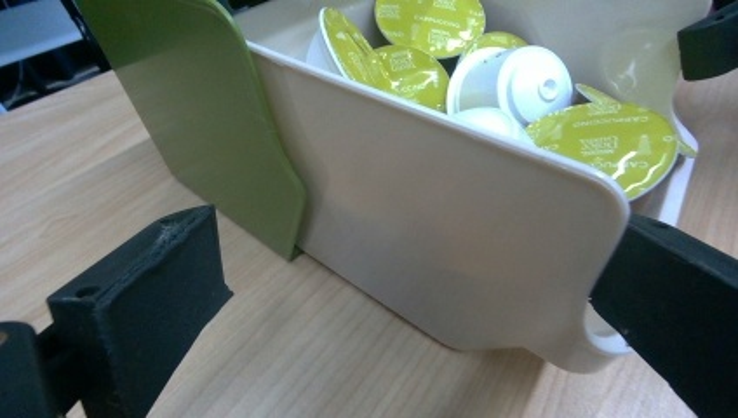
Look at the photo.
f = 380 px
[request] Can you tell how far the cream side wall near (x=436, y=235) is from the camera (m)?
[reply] It's roughly 0.10 m from the lens.
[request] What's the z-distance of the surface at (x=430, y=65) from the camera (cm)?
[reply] 17 cm.
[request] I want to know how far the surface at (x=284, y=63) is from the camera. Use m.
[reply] I'd say 0.10 m.
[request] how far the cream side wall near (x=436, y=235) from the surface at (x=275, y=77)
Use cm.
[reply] 7 cm
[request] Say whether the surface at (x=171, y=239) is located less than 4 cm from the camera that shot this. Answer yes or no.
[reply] No.
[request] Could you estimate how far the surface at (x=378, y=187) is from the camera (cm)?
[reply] 11 cm.
